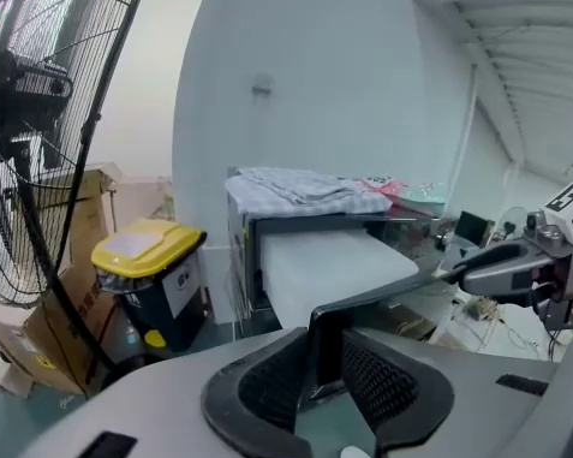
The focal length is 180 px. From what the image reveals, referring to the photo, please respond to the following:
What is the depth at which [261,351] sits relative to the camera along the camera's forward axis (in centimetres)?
8.0

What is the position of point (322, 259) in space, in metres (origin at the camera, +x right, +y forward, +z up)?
(0.036, 0.178, -0.030)

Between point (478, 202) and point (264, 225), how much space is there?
12.621 feet

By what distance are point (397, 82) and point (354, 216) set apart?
51.19 inches

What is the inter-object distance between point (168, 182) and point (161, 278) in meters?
0.830

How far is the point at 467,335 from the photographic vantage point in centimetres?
109.1

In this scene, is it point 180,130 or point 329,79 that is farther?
point 329,79

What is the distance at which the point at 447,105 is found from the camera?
1.055 metres

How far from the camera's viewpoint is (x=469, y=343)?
1.018 m

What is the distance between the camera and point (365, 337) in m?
0.085

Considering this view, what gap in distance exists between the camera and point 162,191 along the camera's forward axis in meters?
1.169

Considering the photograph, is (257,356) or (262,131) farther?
(262,131)

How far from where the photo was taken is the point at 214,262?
81.9 cm

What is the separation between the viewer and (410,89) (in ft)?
3.015

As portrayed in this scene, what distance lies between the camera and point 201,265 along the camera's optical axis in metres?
0.840

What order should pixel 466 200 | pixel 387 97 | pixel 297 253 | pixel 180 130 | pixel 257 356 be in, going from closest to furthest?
pixel 257 356 < pixel 297 253 < pixel 180 130 < pixel 387 97 < pixel 466 200

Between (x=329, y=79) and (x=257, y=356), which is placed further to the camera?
(x=329, y=79)

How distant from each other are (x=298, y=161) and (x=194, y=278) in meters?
0.785

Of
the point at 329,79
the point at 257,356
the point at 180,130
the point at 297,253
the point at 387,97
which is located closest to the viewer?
the point at 257,356

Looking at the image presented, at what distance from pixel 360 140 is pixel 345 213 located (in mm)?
984

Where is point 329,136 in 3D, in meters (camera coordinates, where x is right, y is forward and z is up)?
(0.225, 0.931, 0.517)

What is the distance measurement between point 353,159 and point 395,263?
1001 mm

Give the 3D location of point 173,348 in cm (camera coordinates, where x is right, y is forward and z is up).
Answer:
(-57.6, 74.3, -56.4)
